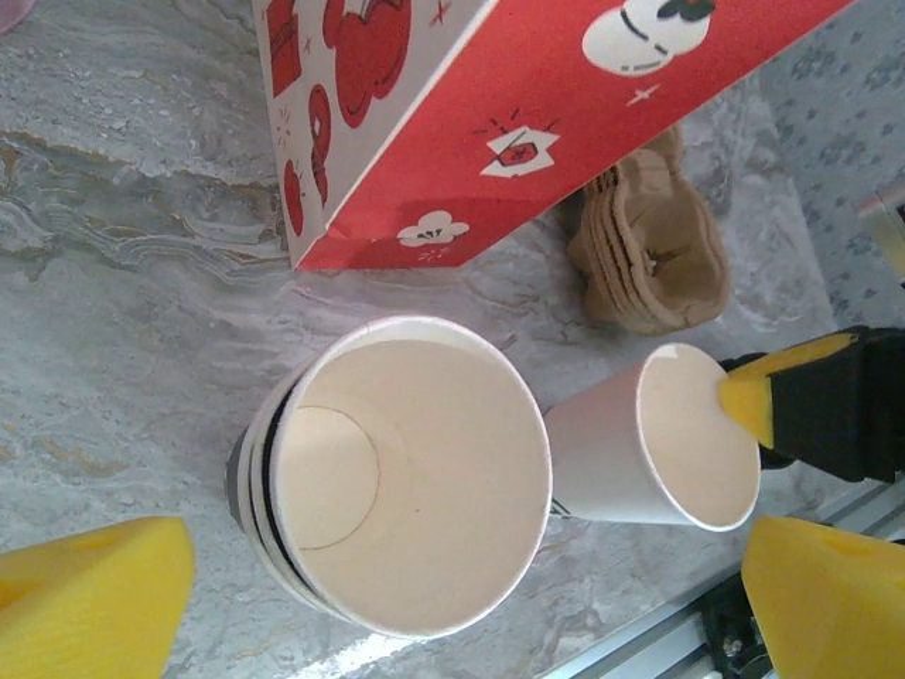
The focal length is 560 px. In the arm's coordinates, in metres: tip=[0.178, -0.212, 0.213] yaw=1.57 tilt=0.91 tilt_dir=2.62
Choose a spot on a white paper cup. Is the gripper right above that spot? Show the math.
White paper cup: at (627, 449)
Going straight down, the gripper lands at: (232, 528)
Offset right in the image ≈ 0.138 m
Offset up in the image ≈ 0.034 m
Image right, in the arm's axes = (cos(yaw), sin(yaw)) = (cos(1.57), sin(1.57)) = (0.001, 1.000)
Image up, in the arm's axes = (-sin(yaw), cos(yaw)) = (-1.000, 0.001)
Move = offset right · image right + offset up · image up = 0.138 · (0.001, 1.000) + 0.034 · (-1.000, 0.001) = (-0.034, 0.138) m
Target = tip + move = (0.178, -0.212) + (-0.034, 0.138) = (0.144, -0.074) m
Length of the move = √((-0.034)² + 0.138²) = 0.142 m
Lined up (within 0.02 m)? 0.142 ≥ 0.02, so no
